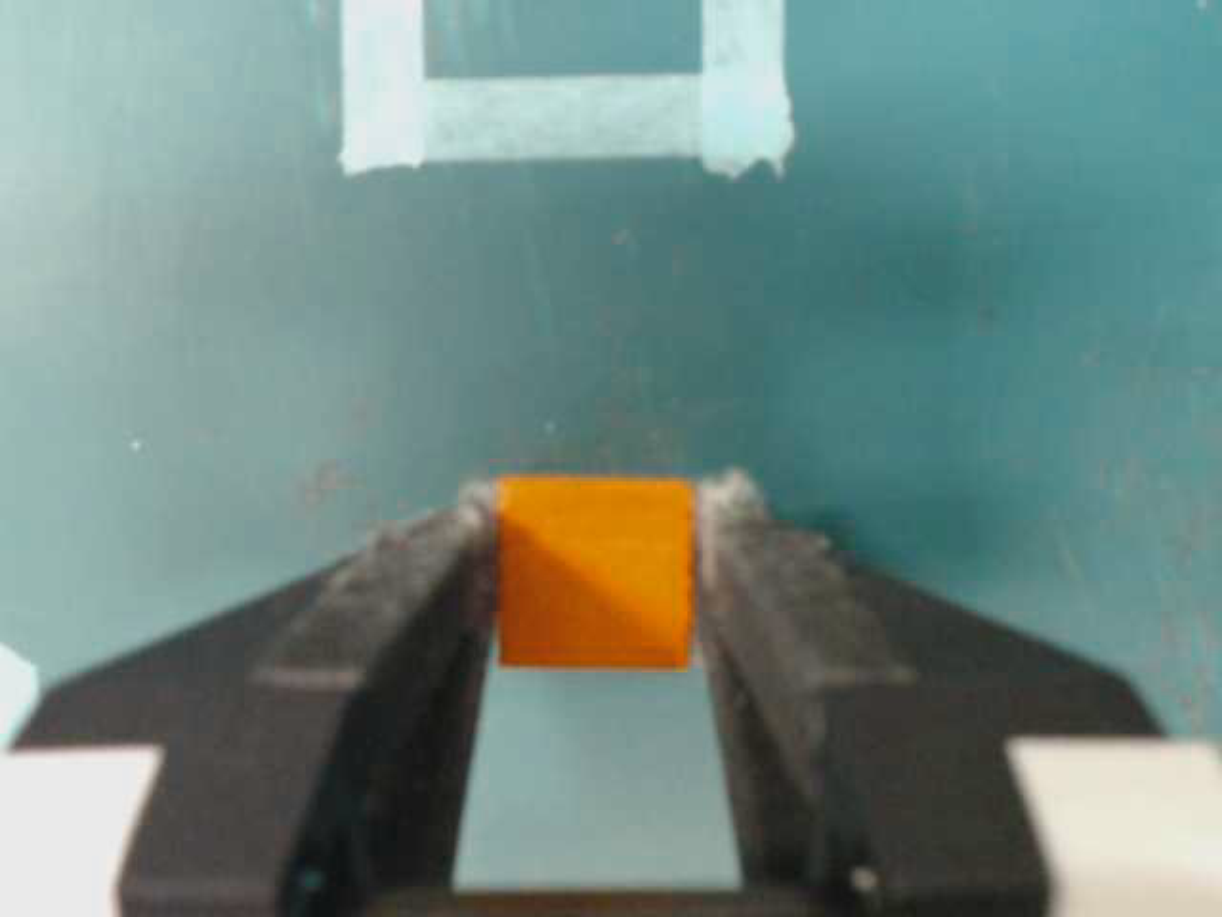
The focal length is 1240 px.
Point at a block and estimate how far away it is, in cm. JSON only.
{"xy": [594, 572], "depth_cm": 15.3}
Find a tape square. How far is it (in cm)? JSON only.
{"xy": [566, 119], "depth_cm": 18.5}
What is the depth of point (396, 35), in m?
0.185
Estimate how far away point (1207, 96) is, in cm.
18.4
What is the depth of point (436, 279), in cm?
18.5
